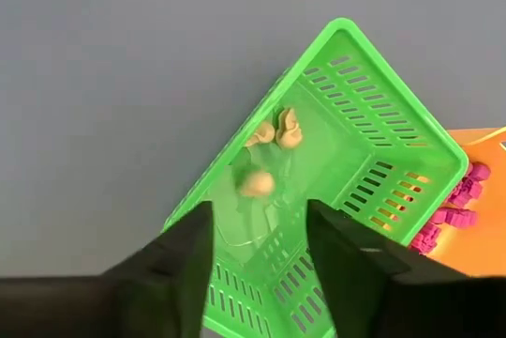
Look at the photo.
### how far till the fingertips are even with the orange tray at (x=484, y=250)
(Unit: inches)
3.5in

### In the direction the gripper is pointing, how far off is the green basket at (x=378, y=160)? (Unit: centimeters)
10.0cm

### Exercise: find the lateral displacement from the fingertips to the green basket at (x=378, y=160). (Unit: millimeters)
90mm to the right

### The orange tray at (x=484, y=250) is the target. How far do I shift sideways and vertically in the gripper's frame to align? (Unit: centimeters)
17.4cm to the right, 7.7cm down

